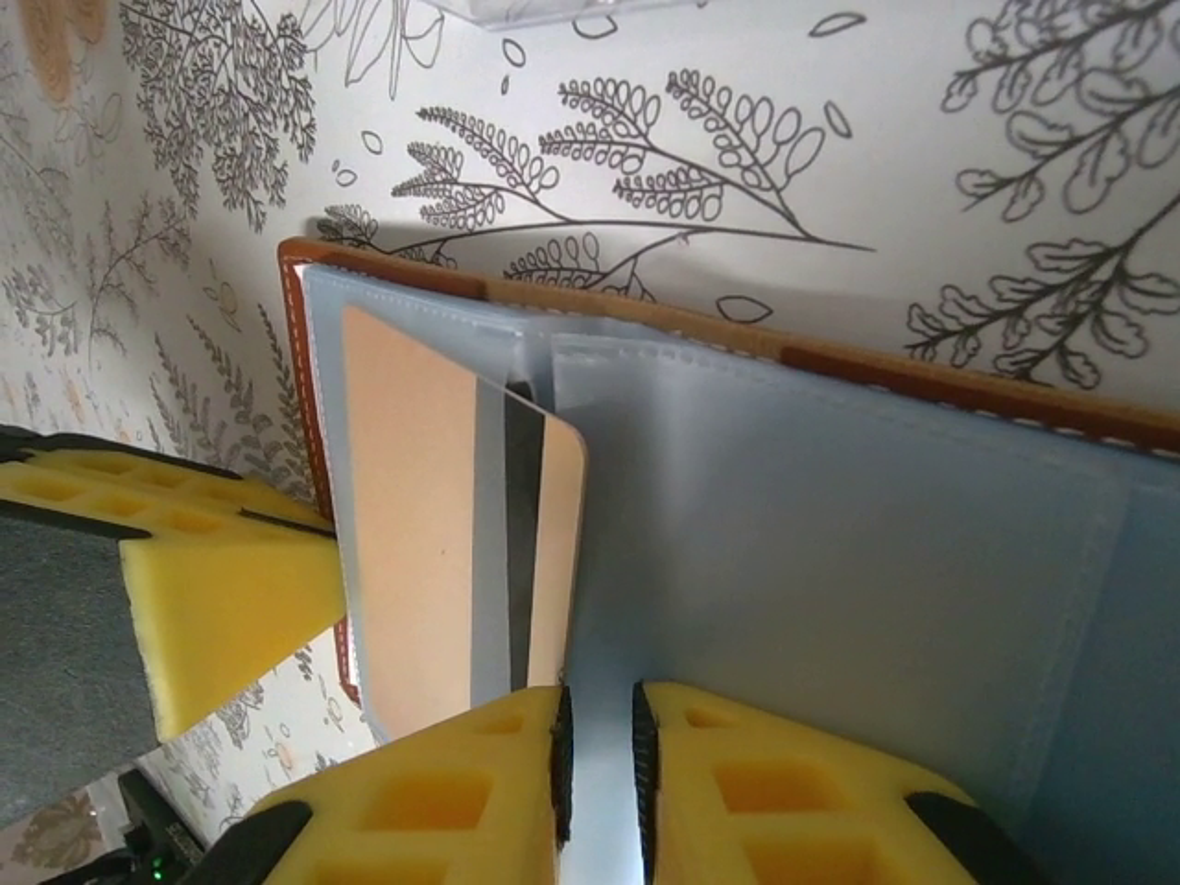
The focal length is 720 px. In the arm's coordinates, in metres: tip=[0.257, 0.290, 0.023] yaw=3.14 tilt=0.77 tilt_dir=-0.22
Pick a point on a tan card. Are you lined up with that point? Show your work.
Tan card: at (434, 535)
Where the gripper would land, going straight down: (613, 710)
Offset right in the picture ≈ -0.037 m
Offset up in the picture ≈ 0.015 m
Picture right, in the arm's axes = (cos(yaw), sin(yaw)) = (cos(3.14), sin(3.14)) = (-1.000, 0.002)
Picture up, in the arm's axes = (-sin(yaw), cos(yaw)) = (-0.002, -1.000)
Move = offset right · picture right + offset up · picture up = -0.037 · (-1.000, 0.002) + 0.015 · (-0.002, -1.000) = (0.037, -0.015) m
New position = tip + move = (0.257, 0.290) + (0.037, -0.015) = (0.294, 0.275) m
Distance to move = √(0.037² + (-0.015)²) = 0.040 m
Lined up (within 0.02 m)? 0.040 ≥ 0.02, so no
